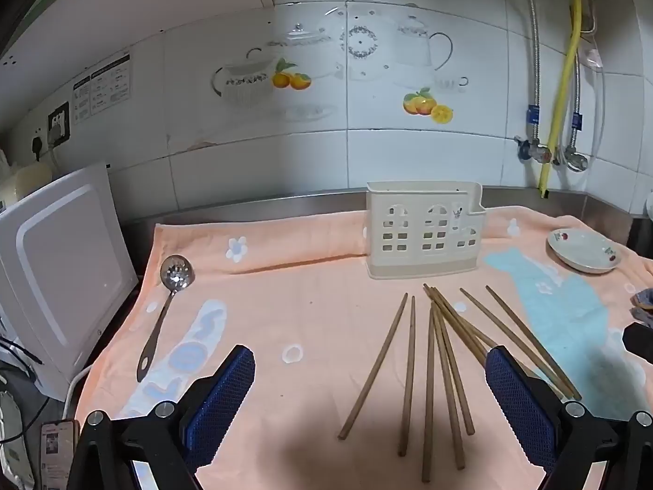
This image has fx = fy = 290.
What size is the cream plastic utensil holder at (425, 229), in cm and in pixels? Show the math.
True size ≈ 15.3 cm
Opposite edges: (426, 181), (426, 276)
Apparent size = 276 - 181 = 95 px
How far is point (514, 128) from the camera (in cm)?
49.8
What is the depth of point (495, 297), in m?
0.402
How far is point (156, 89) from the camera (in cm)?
32.1
